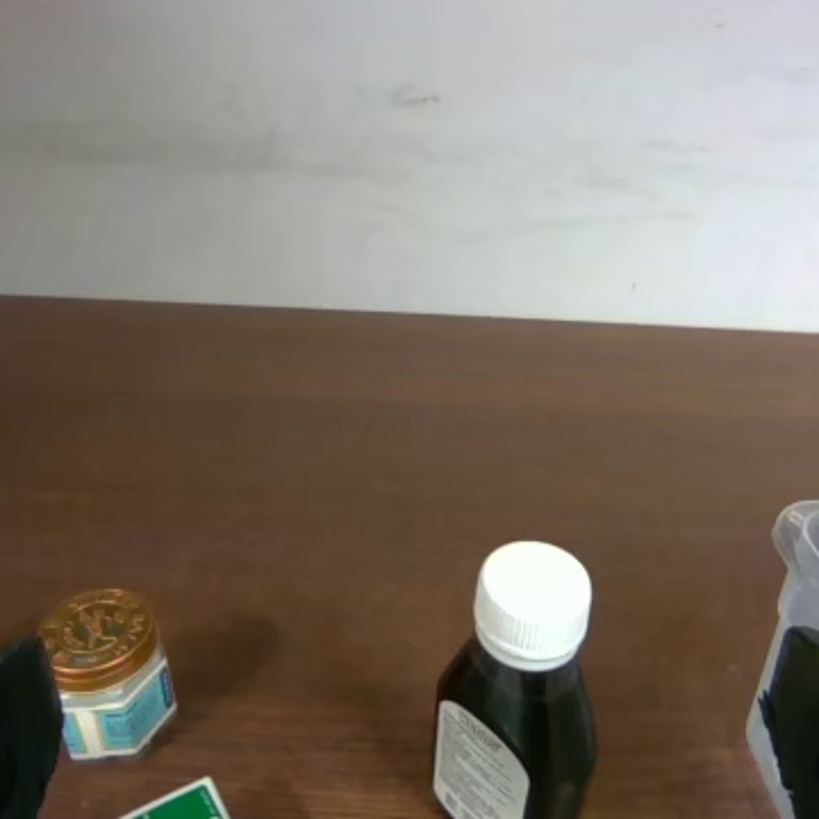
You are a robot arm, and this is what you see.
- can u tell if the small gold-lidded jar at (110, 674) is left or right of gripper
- Going by the photo, left.
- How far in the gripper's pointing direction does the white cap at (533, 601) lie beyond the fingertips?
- 7.5 cm forward.
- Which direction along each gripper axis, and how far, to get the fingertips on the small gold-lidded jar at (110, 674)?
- Go 10.1 cm left, 11.1 cm down and 10.7 cm forward.
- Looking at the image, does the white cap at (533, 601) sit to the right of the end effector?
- yes
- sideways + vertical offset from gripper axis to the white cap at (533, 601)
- The alignment correction needed for the white cap at (533, 601) in the tool frame is 2.9 cm right and 5.2 cm down.
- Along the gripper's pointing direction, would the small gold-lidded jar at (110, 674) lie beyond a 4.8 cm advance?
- yes
